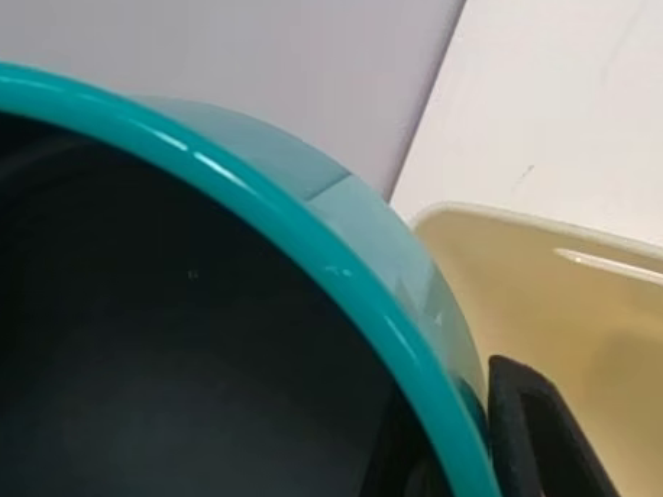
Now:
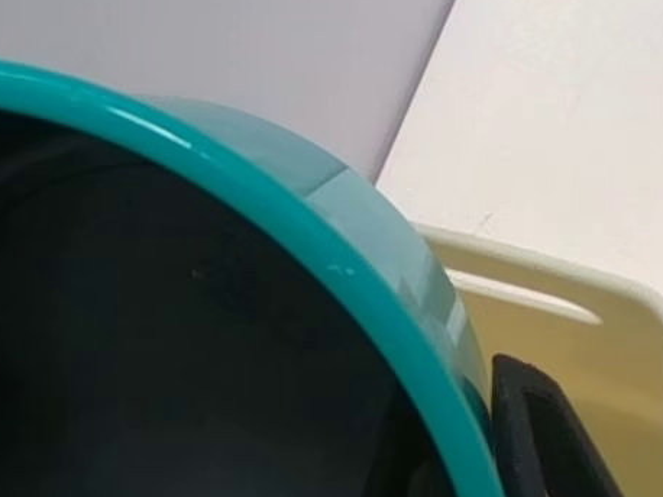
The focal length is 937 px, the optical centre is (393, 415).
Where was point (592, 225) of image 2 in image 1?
[628, 175]
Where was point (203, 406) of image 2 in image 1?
moved
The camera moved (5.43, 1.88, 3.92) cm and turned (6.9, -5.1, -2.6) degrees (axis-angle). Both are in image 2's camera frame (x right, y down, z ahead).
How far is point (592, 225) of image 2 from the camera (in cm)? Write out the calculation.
Same point in image 1: (628, 175)
Lens distortion: small
With the camera's turn undone = (628, 175) rotated by (-6.9, 5.1, 2.6) degrees = (721, 300)
Disparity in x = 721 - 592 = 129 px
Pixels from centre = 721 - 393 = 328 px
Depth = (focal length * move right - pixels from centre * move ahead) / disparity = (937 * 5.43 - 328 * 3.92) / 129 = (5087.91 - 1285.76) / 129 = 3802.15 / 129 = 29.5 cm
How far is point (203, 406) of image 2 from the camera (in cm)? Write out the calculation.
Same point in image 1: it moved, so can't triangulate
Depth ~ 11.4 cm
